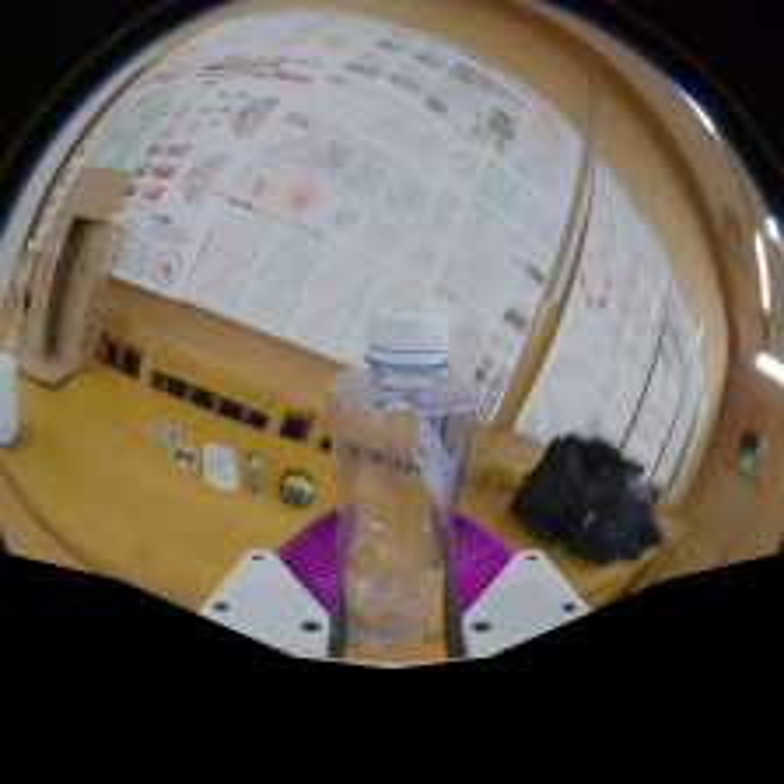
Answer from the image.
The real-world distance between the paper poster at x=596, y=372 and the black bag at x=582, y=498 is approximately 23.8 inches.
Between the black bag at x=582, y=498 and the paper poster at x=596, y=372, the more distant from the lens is the paper poster.
